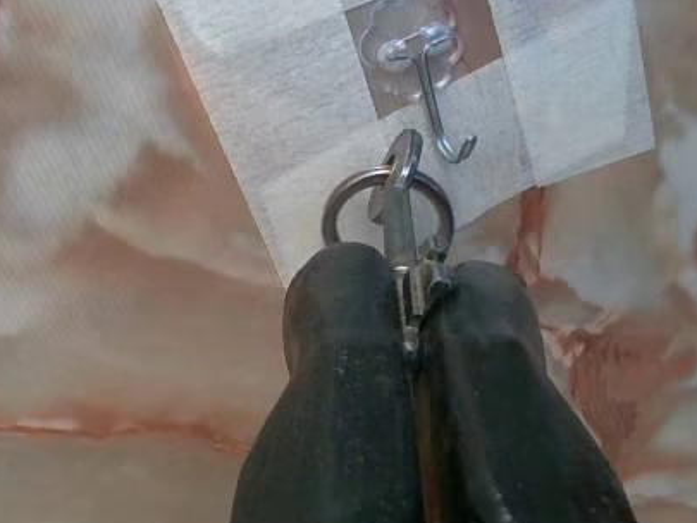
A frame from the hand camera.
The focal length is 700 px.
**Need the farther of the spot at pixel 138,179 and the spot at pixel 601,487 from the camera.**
the spot at pixel 138,179

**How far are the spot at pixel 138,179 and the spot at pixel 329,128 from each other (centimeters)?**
3.9 cm

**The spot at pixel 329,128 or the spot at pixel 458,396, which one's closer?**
the spot at pixel 458,396

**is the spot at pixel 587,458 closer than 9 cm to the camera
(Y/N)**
Y

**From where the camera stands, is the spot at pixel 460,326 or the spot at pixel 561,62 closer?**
the spot at pixel 460,326

